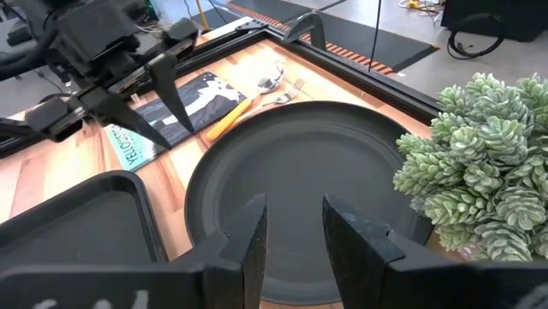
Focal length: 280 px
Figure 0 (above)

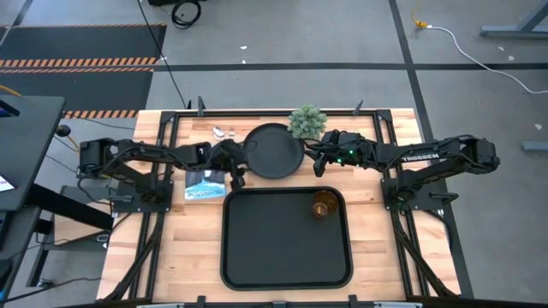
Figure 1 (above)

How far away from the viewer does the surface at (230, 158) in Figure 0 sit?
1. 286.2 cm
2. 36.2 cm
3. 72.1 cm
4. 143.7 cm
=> 2
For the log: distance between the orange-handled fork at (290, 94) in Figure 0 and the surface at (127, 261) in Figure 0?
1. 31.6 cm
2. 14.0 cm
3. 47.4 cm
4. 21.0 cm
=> 1
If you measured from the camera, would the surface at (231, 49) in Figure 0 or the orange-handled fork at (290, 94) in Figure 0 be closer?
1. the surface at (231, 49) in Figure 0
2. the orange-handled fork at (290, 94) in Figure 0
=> 2
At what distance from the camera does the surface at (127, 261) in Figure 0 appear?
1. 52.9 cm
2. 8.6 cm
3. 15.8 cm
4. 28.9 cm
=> 4
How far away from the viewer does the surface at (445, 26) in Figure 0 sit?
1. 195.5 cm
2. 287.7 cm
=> 1
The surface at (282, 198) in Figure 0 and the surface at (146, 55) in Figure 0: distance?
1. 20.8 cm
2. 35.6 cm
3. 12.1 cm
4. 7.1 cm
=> 1
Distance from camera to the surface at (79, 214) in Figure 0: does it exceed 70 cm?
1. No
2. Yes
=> 1
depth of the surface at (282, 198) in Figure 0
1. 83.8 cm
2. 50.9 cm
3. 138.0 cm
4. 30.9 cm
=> 4
